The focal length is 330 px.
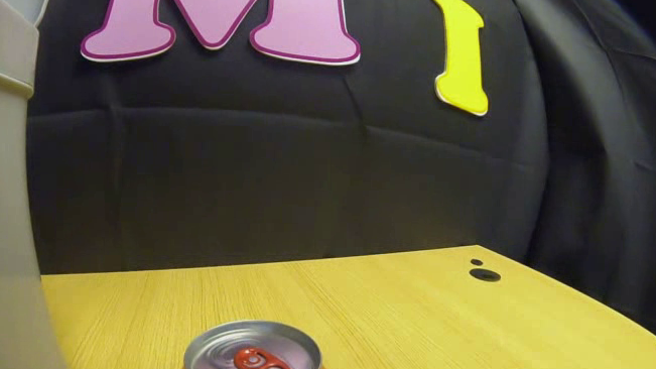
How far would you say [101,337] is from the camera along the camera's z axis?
0.749ft

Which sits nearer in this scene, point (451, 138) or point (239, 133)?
point (239, 133)

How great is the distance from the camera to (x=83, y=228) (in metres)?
0.353

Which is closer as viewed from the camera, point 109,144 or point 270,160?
point 109,144

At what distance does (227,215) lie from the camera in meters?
0.431

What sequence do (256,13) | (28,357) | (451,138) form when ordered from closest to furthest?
(28,357) → (256,13) → (451,138)

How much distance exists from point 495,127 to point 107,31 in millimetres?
652

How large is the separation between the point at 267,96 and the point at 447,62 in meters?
0.322

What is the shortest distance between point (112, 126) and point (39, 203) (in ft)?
0.551

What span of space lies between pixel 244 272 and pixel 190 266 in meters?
0.084

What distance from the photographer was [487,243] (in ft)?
2.158

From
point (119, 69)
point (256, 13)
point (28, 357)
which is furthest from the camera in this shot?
point (256, 13)

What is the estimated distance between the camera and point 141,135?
1.168 ft

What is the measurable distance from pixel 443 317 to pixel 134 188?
0.441 metres

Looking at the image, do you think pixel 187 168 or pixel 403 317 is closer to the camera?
pixel 403 317

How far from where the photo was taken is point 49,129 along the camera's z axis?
11.64 inches

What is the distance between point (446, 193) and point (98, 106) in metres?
0.566

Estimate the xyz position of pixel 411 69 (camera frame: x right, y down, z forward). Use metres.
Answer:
(0.140, -0.211, 0.473)

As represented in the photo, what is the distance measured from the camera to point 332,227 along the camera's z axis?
0.500 m

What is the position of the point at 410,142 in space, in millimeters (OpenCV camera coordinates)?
(134, -80, 506)

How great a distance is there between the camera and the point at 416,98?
488 millimetres

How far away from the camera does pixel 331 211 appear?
19.31 inches

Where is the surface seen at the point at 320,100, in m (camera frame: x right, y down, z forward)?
(-0.004, -0.133, 0.435)
